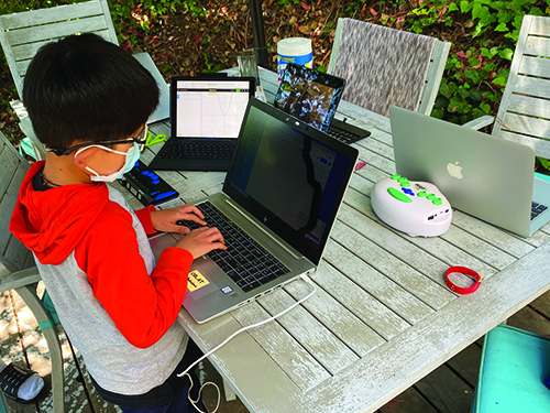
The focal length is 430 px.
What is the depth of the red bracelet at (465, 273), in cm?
98.6
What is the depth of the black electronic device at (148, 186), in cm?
140.0
